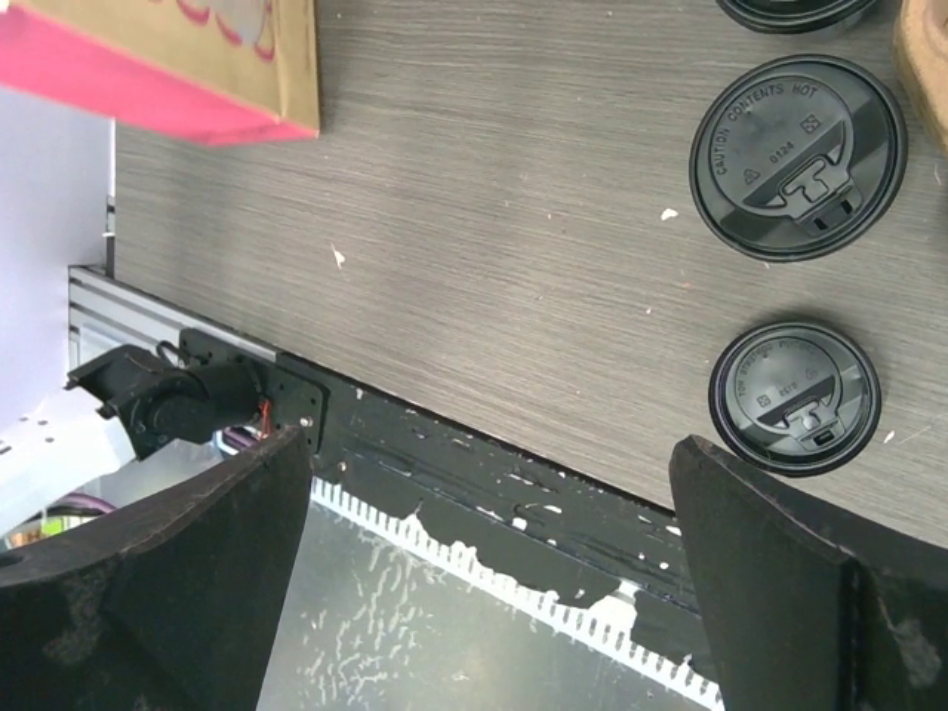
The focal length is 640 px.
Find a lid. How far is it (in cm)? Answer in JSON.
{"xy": [799, 144], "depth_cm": 27.7}
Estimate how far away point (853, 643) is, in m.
0.07
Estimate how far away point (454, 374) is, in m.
0.51
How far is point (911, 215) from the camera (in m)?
0.34
